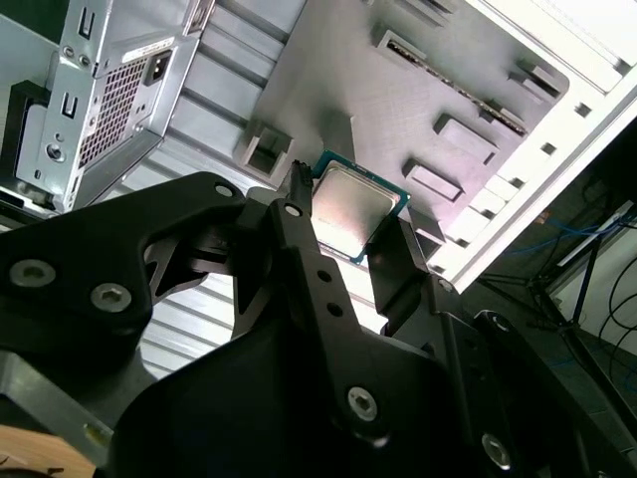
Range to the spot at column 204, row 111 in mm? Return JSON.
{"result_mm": 347}

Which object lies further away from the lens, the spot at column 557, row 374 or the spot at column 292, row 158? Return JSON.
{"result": "spot at column 557, row 374"}

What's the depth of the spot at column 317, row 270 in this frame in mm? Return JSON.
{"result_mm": 91}

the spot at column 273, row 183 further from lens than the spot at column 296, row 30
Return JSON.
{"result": true}

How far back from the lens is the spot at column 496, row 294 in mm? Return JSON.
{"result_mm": 1450}

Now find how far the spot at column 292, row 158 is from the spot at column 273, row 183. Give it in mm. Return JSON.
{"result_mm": 34}

